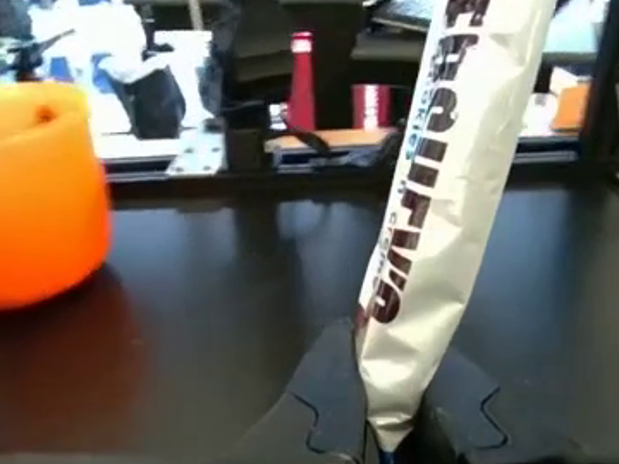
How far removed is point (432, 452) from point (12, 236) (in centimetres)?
36.6

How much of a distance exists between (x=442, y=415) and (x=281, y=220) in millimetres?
449

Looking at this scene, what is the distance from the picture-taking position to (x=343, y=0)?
33.32 inches

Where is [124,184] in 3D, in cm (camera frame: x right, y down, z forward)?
(-19.2, -4.9, 57.7)

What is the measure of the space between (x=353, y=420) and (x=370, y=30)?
89.1 cm

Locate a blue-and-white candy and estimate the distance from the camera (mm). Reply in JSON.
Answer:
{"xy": [442, 198], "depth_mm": 77}

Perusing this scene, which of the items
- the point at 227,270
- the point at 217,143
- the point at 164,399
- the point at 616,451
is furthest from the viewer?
the point at 217,143

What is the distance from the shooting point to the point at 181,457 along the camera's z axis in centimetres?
28.8

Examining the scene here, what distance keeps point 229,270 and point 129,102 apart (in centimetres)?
280.9

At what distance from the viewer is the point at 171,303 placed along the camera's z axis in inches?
16.15

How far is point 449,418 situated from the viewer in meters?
0.067

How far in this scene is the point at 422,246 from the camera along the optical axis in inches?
3.06

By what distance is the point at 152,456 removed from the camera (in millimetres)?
290

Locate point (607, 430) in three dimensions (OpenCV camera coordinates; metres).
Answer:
(0.159, 0.106, 0.293)

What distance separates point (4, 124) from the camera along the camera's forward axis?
1.555ft

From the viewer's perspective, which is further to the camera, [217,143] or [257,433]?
[217,143]

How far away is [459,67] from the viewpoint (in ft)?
0.250

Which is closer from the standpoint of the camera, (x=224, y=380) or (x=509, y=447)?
(x=509, y=447)
